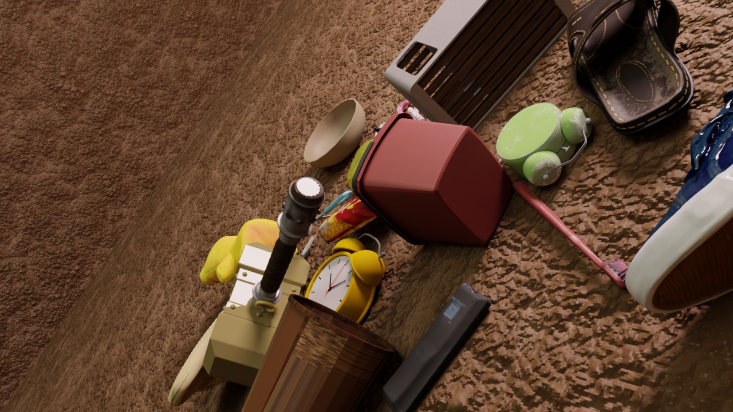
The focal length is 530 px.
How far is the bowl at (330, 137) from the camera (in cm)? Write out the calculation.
Opposite edges: (305, 161), (361, 106)
True size ≈ 15.3 cm
Size in pixels = √((361 − 305)² + (161 − 106)²) = 78 px
Depth = focal length × true size / size in pixels = 530 × 15.3 / 78 = 104.0 cm
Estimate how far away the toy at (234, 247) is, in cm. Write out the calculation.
Opposite edges: (201, 281), (274, 221)
True size ≈ 16.9 cm
Size in pixels = √((274 − 201)² + (281 − 221)²) = 94 px
Depth = focal length × true size / size in pixels = 530 × 16.9 / 94 = 95.3 cm
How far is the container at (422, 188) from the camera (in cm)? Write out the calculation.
Opposite edges: (352, 183), (511, 183)
True size ≈ 19.2 cm
Size in pixels = 511 − 352 = 159 px
Depth = focal length × true size / size in pixels = 530 × 19.2 / 159 = 64.0 cm
